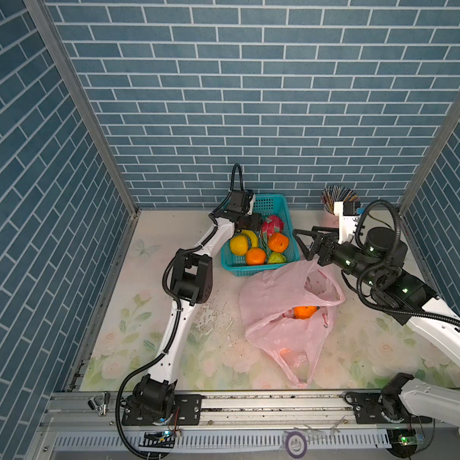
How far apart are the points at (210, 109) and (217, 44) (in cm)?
19.2
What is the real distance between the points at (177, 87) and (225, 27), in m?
0.227
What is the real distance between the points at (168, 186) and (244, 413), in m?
0.873
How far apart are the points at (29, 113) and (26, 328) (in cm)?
52.8
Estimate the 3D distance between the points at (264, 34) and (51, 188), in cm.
71.7
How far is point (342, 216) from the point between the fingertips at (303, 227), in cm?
10.8
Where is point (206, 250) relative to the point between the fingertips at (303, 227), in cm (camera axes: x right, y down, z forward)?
-24.2, 5.8, 4.7
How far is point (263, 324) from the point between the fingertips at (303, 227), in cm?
29.6
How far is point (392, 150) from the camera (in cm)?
104.9
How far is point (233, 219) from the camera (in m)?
0.846
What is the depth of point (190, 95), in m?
0.894
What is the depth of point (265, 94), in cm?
89.2
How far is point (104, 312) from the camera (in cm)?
94.2
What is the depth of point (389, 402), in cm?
66.3
